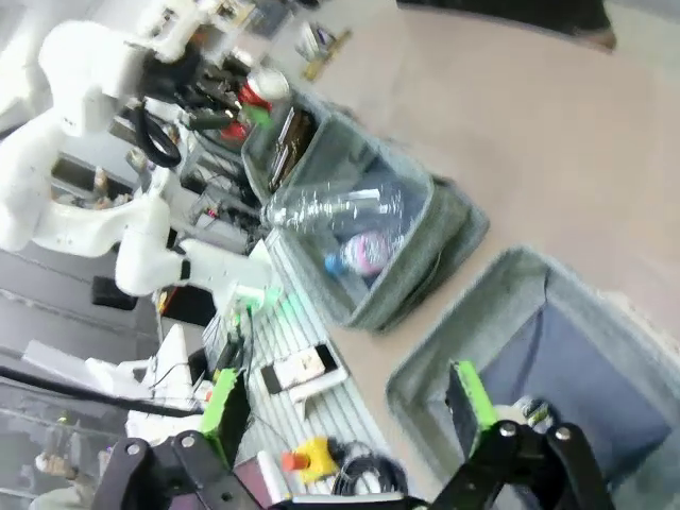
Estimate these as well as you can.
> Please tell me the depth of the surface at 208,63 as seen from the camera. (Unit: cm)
Somewhere near 43.2 centimetres.
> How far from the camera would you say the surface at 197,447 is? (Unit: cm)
It's roughly 9.1 centimetres from the lens.
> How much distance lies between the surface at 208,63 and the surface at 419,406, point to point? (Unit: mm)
approx 500 millimetres
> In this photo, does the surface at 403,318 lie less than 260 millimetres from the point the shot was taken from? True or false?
false
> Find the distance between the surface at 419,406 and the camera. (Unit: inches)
16.2 inches from the camera.
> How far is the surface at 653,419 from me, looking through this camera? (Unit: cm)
Approximately 24.2 centimetres.
